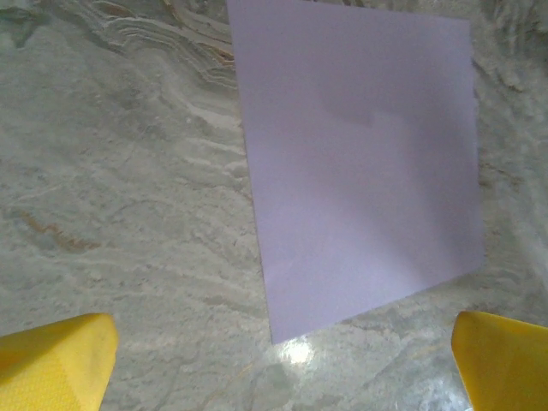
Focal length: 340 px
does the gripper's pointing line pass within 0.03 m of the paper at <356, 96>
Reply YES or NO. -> NO.
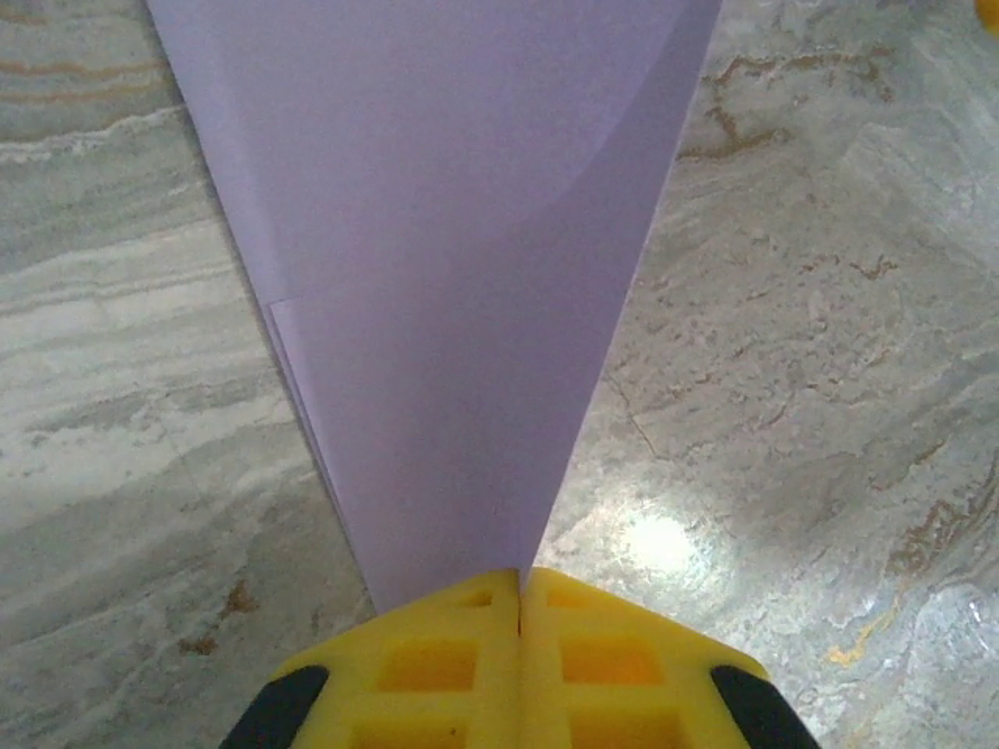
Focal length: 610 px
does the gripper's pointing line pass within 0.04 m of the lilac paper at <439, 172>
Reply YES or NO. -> NO.
